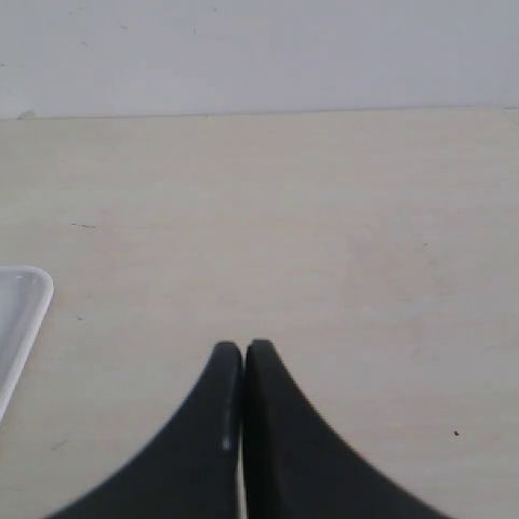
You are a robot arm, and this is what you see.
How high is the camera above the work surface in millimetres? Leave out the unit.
253
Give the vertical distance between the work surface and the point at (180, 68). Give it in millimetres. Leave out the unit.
56
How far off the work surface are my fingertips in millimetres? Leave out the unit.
157
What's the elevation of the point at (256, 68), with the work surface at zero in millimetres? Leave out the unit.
55
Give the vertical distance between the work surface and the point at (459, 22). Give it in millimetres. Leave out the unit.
99
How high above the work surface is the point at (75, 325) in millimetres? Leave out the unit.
0
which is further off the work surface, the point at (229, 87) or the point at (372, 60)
point at (372, 60)
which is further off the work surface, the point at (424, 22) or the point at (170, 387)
point at (424, 22)
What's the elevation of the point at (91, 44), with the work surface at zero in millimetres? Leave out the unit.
84
